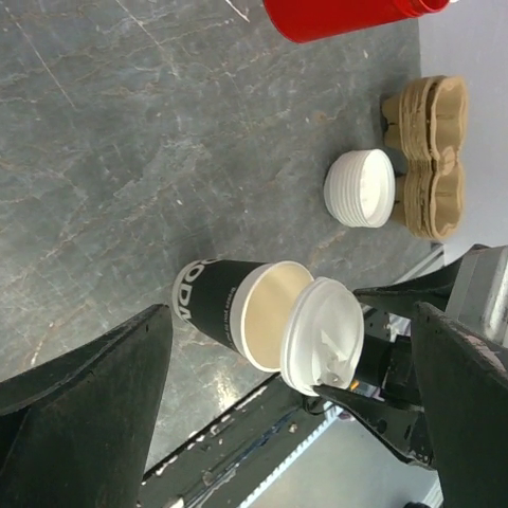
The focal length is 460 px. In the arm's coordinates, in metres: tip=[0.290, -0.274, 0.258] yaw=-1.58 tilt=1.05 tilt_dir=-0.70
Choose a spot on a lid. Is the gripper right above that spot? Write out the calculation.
Lid: at (323, 330)
Going straight down, the gripper lands at: (25, 249)
Offset right in the image ≈ 0.130 m
Offset up in the image ≈ -0.056 m
Image right, in the arm's axes = (cos(yaw), sin(yaw)) = (cos(-1.58), sin(-1.58)) = (-0.009, -1.000)
Image up, in the arm's axes = (-sin(yaw), cos(yaw)) = (1.000, -0.009)
Move = offset right × image right + offset up × image up = 0.130 × (-0.009, -1.000) + (-0.056) × (1.000, -0.009) = (-0.057, -0.129) m
Goal = tip + move = (0.290, -0.274) + (-0.057, -0.129) = (0.233, -0.403) m
Distance to move = √((-0.057)² + (-0.129)²) = 0.141 m
Lined up (within 0.02 m)? 0.141 ≥ 0.02, so no
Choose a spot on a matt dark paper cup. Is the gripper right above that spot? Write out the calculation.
Matt dark paper cup: at (233, 295)
Going straight down, the gripper lands at: (25, 249)
Offset right in the image ≈ 0.111 m
Offset up in the image ≈ -0.039 m
Image right, in the arm's axes = (cos(yaw), sin(yaw)) = (cos(-1.58), sin(-1.58)) = (-0.009, -1.000)
Image up, in the arm's axes = (-sin(yaw), cos(yaw)) = (1.000, -0.009)
Move = offset right × image right + offset up × image up = 0.111 × (-0.009, -1.000) + (-0.039) × (1.000, -0.009) = (-0.040, -0.111) m
Goal = tip + move = (0.290, -0.274) + (-0.040, -0.111) = (0.250, -0.385) m
Distance to move = √((-0.040)² + (-0.111)²) = 0.118 m
Lined up (within 0.02 m)? 0.118 ≥ 0.02, so no
